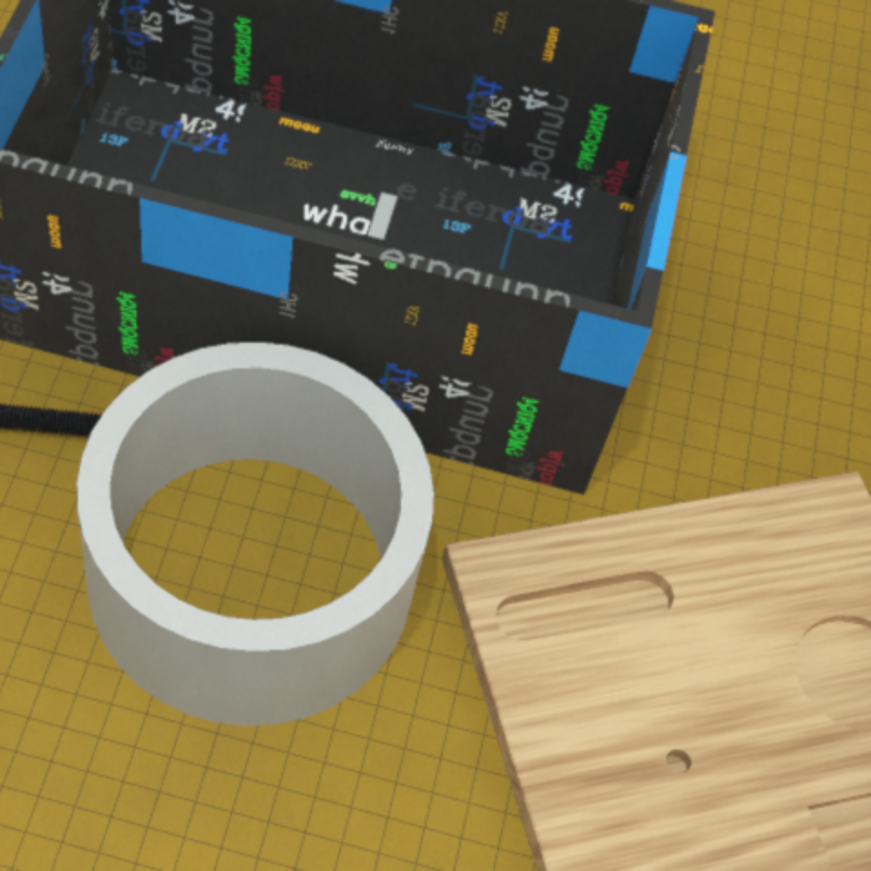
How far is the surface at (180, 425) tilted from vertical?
0°

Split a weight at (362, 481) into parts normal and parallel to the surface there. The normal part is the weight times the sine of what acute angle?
0°

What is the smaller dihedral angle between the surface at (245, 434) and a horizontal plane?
90°

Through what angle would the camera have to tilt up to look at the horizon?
57°

